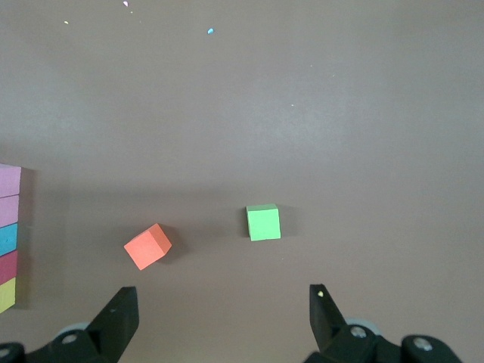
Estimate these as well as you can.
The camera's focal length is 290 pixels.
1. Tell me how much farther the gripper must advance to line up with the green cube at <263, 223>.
roughly 39.6 centimetres
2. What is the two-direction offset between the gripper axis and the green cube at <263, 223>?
right by 5.3 centimetres, down by 6.5 centimetres
